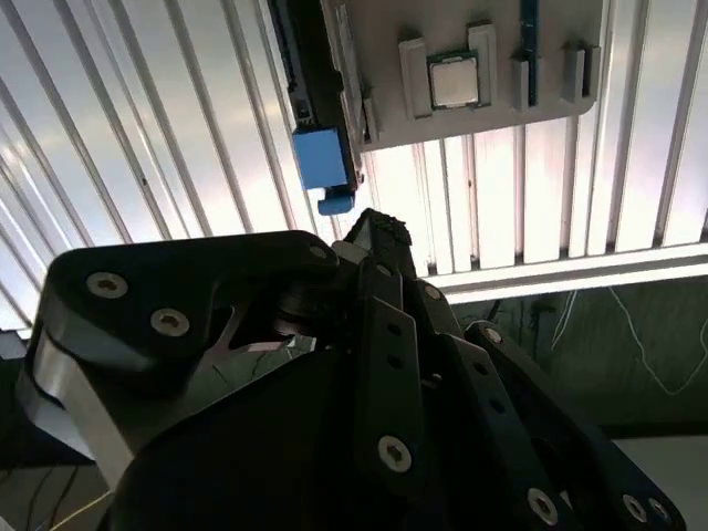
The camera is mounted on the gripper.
How much farther from the camera is the chip at (453, 82) than the blue bracket at (320, 160) in cm?
11.2cm
At what distance from the camera does the point at (636, 193) appear in cm?
36.5cm
depth of the point at (101, 105)
[cm]
35.1cm
Depth to the point at (367, 189), please. [cm]
37.7cm
